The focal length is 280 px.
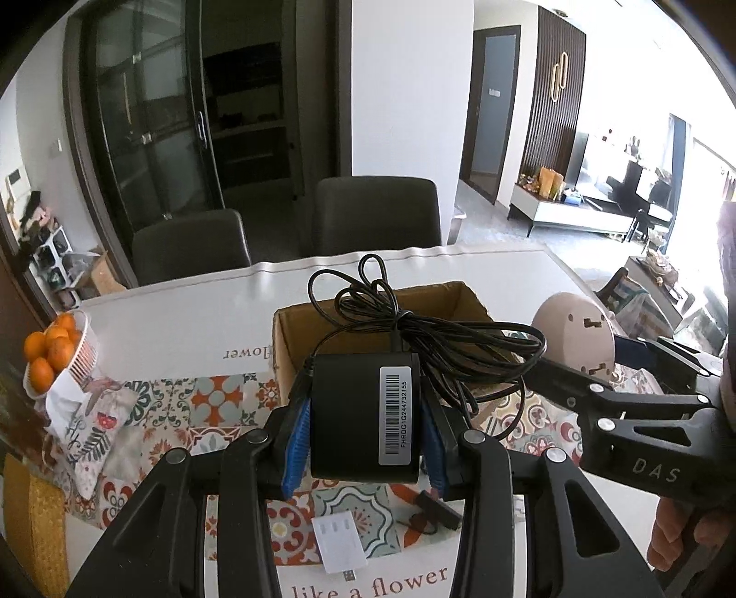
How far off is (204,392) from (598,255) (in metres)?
3.311

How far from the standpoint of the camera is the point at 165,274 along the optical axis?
628 millimetres

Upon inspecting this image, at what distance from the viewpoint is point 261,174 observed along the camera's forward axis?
287.9 cm

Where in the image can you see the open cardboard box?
[294,340]

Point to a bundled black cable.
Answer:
[413,331]

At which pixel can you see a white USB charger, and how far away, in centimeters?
[340,542], 24.2 centimeters

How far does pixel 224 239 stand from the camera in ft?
2.051

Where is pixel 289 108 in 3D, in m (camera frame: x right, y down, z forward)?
(-0.403, -1.094, 1.186)

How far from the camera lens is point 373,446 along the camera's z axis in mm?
96

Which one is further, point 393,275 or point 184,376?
point 393,275

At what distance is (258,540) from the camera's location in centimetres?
4.2

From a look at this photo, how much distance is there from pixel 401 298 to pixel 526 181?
261.2cm

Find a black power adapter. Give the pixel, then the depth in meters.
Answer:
(362,415), 0.100 meters

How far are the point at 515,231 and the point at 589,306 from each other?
106.11 inches

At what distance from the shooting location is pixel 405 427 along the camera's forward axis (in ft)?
0.321

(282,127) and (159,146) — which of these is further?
(282,127)

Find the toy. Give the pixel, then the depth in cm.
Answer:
(575,340), 12.1 cm

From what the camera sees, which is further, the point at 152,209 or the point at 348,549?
the point at 152,209

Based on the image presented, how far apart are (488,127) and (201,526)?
13.185 feet

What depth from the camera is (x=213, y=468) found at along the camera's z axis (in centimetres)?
6.6

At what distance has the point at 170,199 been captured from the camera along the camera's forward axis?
4.130ft

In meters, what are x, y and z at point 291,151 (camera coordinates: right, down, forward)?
(-0.412, -0.908, 1.372)
